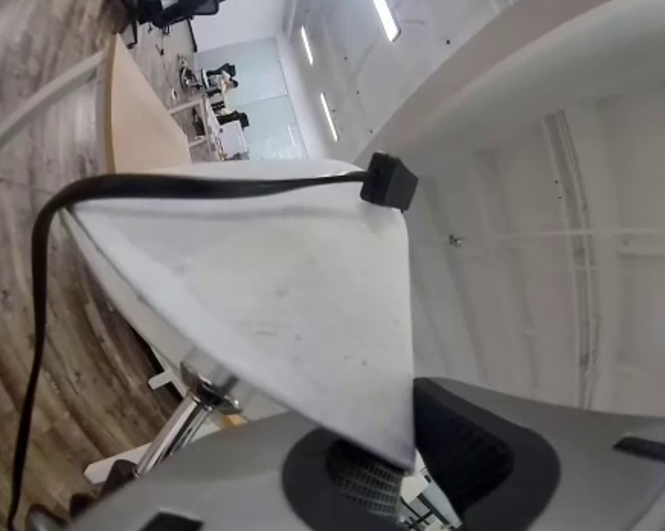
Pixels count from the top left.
- Which of these two is further from the camera: the surface at [499, 135], the surface at [491, 324]?
- the surface at [491, 324]
- Give the 3D distance separating the surface at [499, 135] and the surface at [368, 77]. In feet, please. A rough figure will do.
- 12 ft
- Nearer to camera: the surface at [551, 177], or the surface at [368, 77]?
- the surface at [551, 177]
- dist the surface at [473, 313] to the surface at [415, 240] in feet? A rough figure will do.
- 6 ft
